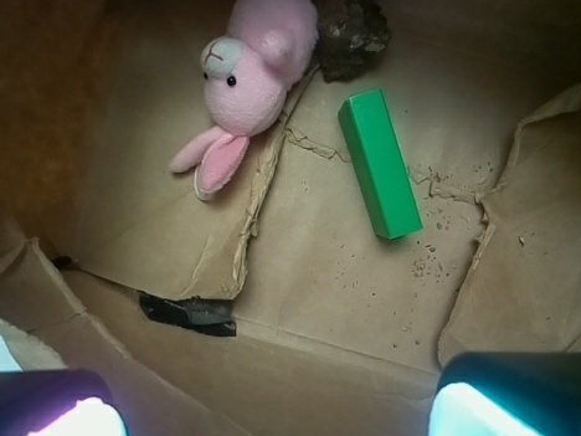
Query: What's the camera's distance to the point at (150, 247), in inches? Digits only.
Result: 7.5
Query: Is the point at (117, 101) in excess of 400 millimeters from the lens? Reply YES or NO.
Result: NO.
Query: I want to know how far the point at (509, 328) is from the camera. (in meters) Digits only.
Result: 0.183
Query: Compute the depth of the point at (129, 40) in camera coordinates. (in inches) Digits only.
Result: 7.7
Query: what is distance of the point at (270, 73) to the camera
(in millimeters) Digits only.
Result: 161
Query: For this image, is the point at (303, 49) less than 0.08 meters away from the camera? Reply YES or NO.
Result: NO.
